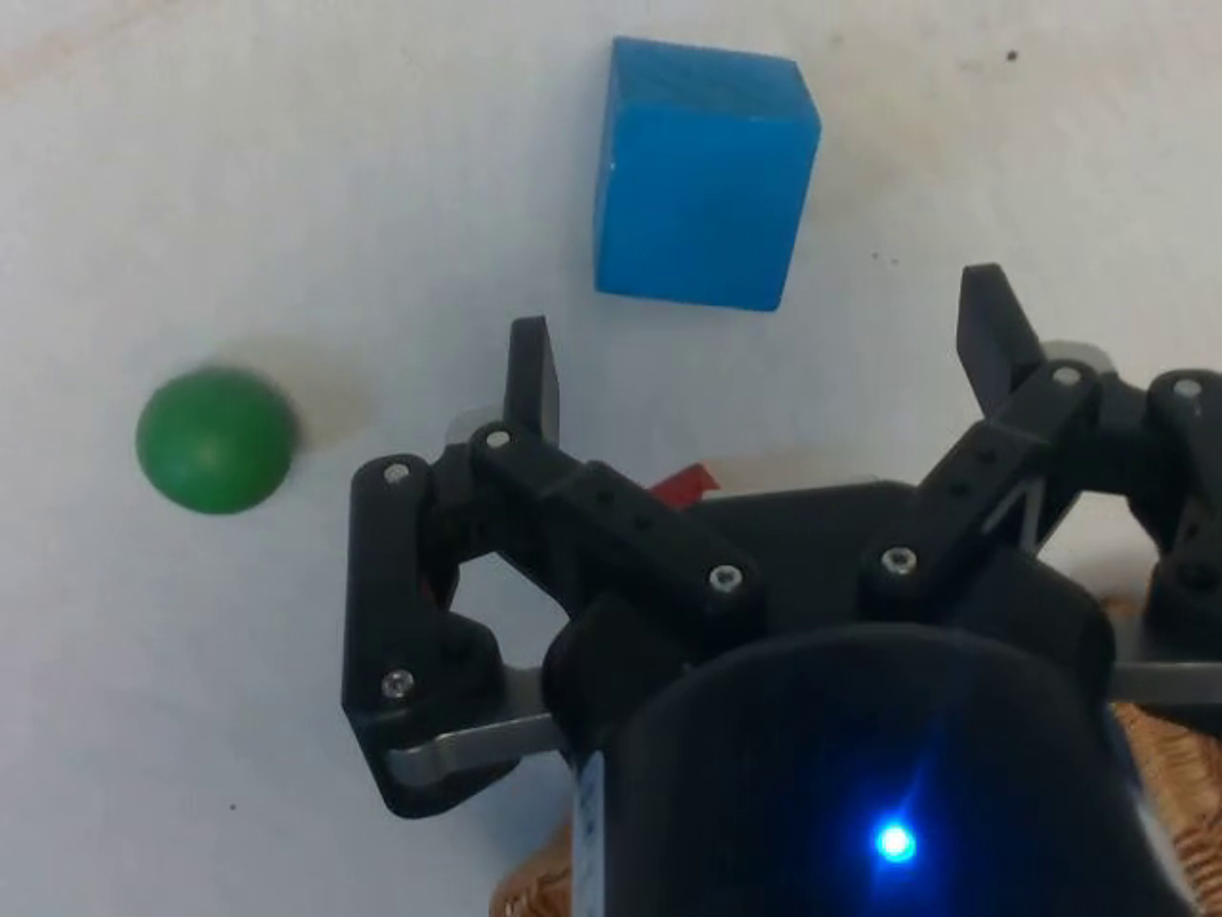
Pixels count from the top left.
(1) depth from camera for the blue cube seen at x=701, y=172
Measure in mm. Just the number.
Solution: 271
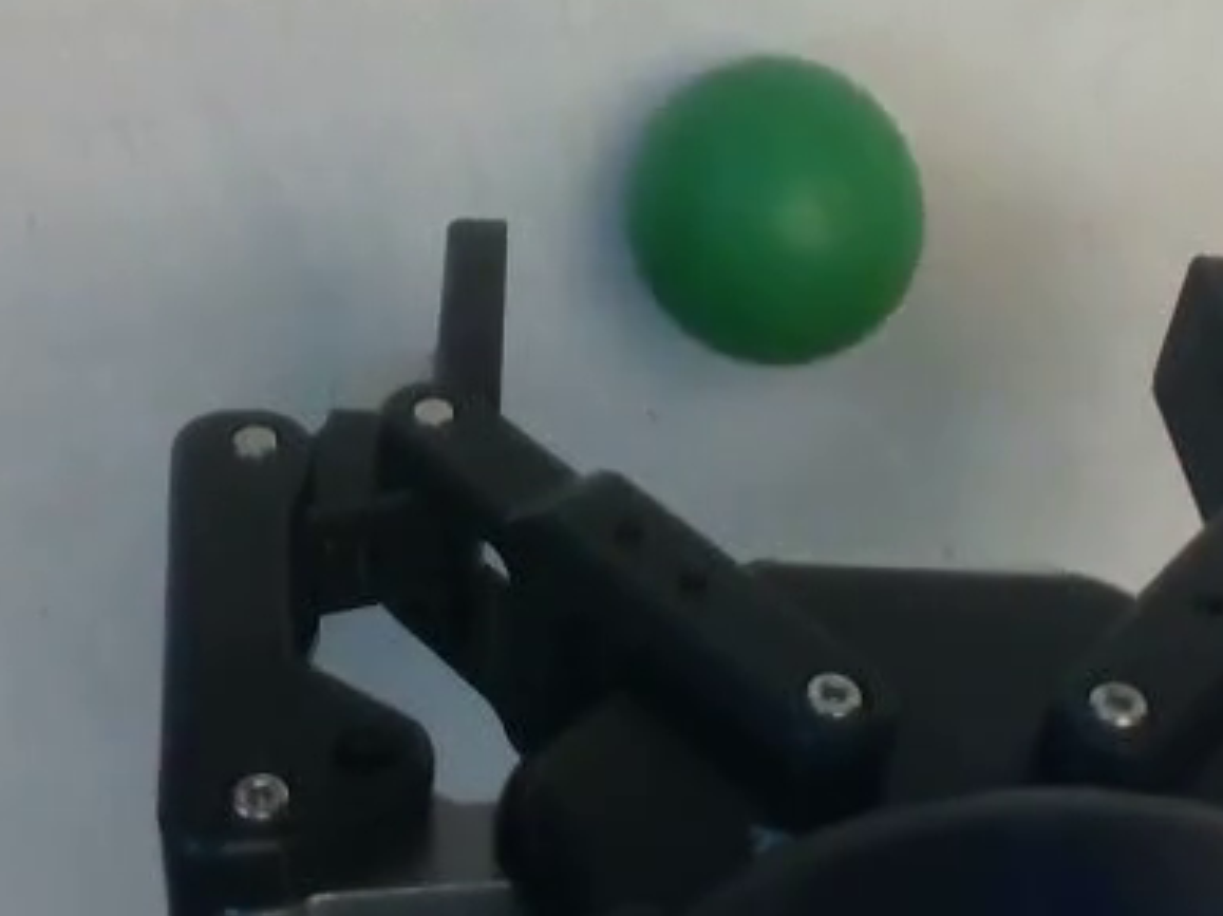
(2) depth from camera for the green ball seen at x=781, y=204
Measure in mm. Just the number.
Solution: 259
